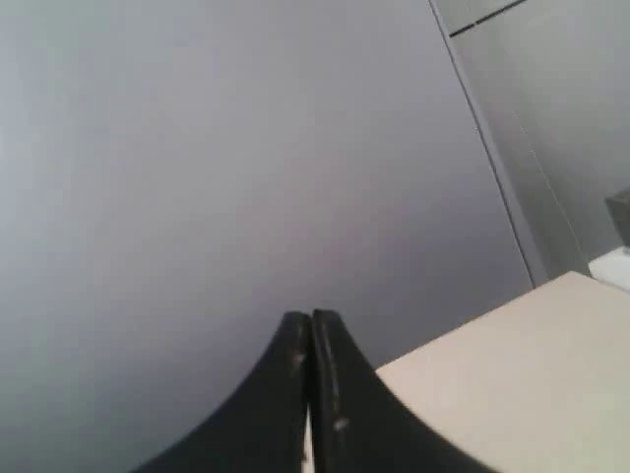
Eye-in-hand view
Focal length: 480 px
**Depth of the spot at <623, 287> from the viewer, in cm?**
Roughly 62.4 centimeters.

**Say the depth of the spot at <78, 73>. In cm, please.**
Roughly 78.2 centimeters.

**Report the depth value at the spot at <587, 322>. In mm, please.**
Roughly 591 millimeters.

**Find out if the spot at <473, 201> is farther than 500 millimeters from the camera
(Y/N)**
Y.

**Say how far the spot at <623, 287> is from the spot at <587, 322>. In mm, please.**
Roughly 82 millimeters.

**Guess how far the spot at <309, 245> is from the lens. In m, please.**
Roughly 0.881 meters.

